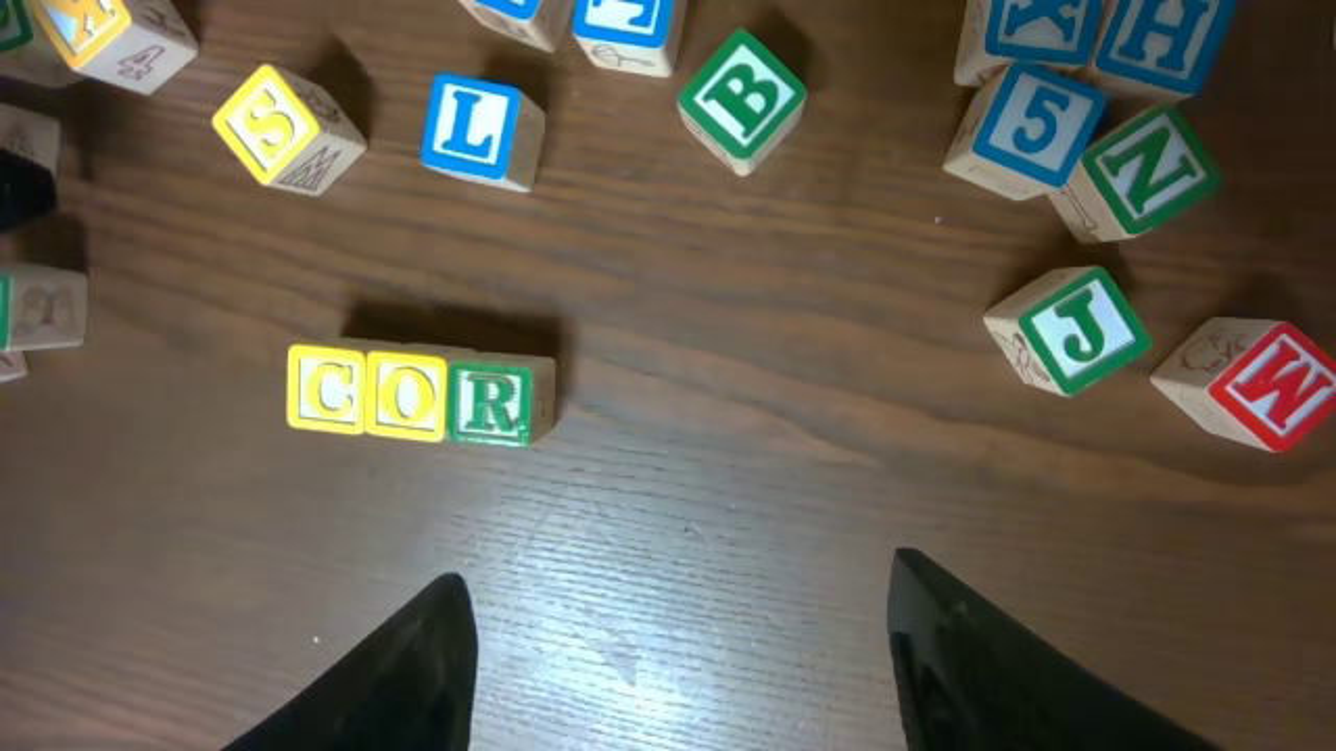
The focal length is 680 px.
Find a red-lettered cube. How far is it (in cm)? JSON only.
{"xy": [1249, 374], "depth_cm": 20.0}
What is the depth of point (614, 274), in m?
0.251
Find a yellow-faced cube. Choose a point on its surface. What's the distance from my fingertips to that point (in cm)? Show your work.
Where the fingertips would meet: pixel (659, 621), depth ~ 9.5 cm
Yellow-faced cube: pixel (406, 397), depth ~ 23.5 cm
Forward = object depth - fingertip depth = 23.5 - 9.5 = 14.0 cm
Right of the fingertips ~ -8.8 cm
Down from the fingertips ~ -2.6 cm
Straight-line distance = sqrt(forward**2 + right**2 + down**2) = sqrt(14.0**2 + (-8.8)**2 + (-2.6)**2) = 16.7 cm
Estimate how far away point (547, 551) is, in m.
0.267
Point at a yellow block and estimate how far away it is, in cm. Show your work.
Position in the image: (266, 126)
Edge pixels: (236, 94), (298, 156)
Size in the image = sqrt((298 - 236)**2 + (156 - 94)**2) = 88 px
Actual size ~ 3.1 cm
Depth = focal length * actual size / size in the image = 680 * 3.1 / 88 = 24.0 cm
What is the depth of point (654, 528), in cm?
26.1
